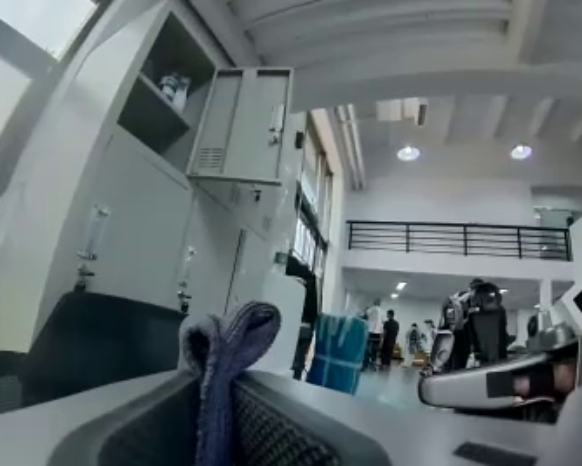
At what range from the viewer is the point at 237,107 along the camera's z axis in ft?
2.463

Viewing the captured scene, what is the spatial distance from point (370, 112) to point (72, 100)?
6406 millimetres

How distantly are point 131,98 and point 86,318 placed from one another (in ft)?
1.949

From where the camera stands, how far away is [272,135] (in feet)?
2.361

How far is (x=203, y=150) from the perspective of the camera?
70.2 cm

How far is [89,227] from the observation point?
390 mm

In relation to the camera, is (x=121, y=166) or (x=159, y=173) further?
(x=159, y=173)

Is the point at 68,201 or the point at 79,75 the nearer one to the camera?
the point at 68,201

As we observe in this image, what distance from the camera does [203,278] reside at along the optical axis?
2.423 feet

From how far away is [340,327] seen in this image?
2.482 m

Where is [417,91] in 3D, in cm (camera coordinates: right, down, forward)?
(93.5, -97.8, 179.6)

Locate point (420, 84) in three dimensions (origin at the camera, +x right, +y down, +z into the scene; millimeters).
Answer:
(936, -996, 1728)

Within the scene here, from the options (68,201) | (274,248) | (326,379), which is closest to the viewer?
(68,201)

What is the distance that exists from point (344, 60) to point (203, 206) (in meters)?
1.776

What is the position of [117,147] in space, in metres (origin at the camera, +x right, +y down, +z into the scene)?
(-0.339, -0.180, 0.445)

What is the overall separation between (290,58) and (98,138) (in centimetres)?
195.6

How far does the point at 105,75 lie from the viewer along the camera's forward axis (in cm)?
49.9

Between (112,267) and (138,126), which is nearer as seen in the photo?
(112,267)

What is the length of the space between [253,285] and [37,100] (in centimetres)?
122.3

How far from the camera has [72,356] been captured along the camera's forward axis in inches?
11.00

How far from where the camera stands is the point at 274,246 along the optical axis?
1.287 metres

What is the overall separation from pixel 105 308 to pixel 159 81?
724mm

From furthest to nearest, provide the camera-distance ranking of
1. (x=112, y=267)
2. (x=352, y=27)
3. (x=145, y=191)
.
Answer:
(x=352, y=27) > (x=145, y=191) > (x=112, y=267)
